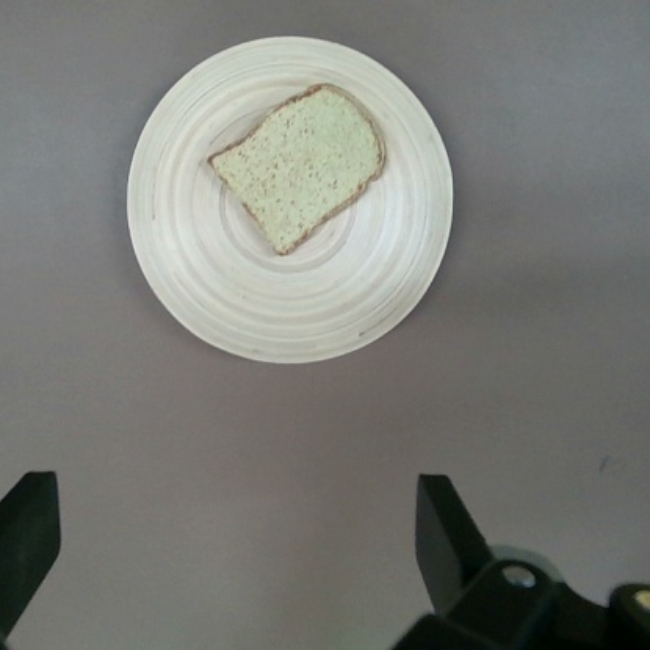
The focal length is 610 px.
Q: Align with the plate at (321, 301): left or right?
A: Right.
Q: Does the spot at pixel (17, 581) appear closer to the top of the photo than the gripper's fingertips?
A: No.
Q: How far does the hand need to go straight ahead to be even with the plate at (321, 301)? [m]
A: Approx. 0.439 m.
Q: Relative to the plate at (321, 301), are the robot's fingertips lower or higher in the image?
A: Lower.
